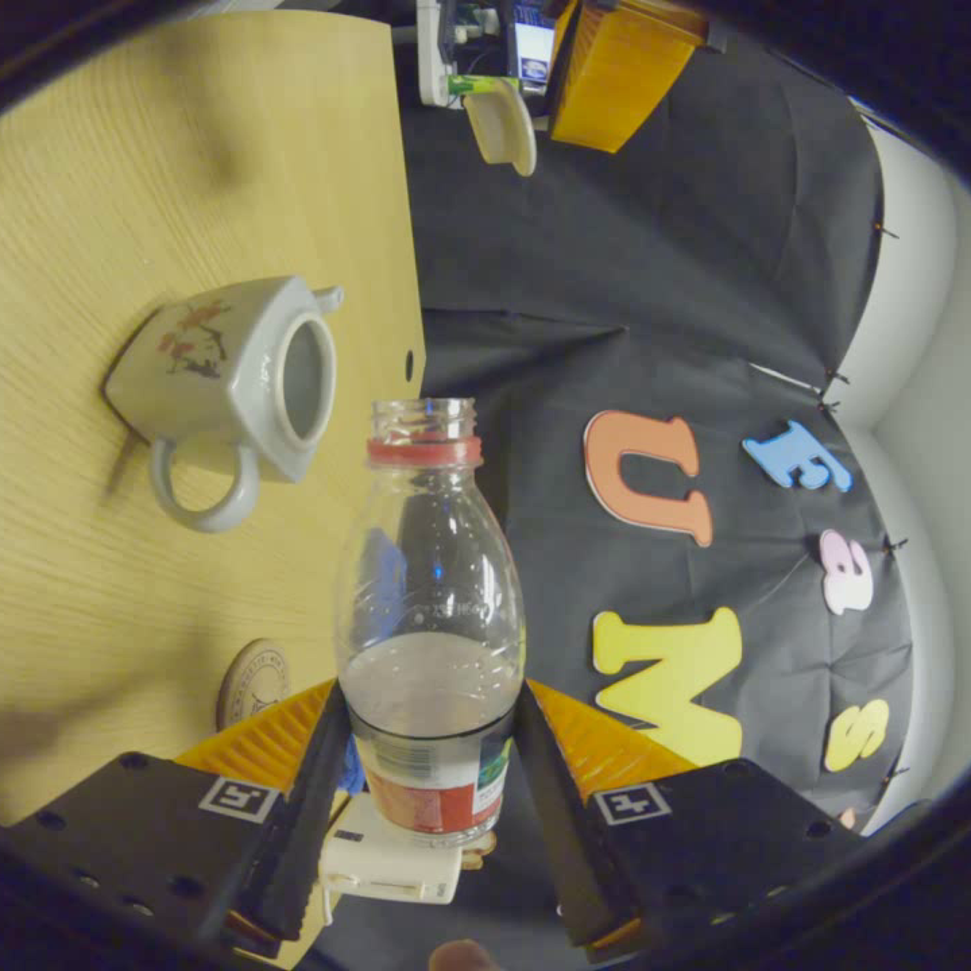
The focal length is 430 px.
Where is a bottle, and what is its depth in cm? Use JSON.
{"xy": [432, 615], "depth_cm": 10.6}
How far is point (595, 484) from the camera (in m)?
0.83
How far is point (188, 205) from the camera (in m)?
0.14
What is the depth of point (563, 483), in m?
0.83
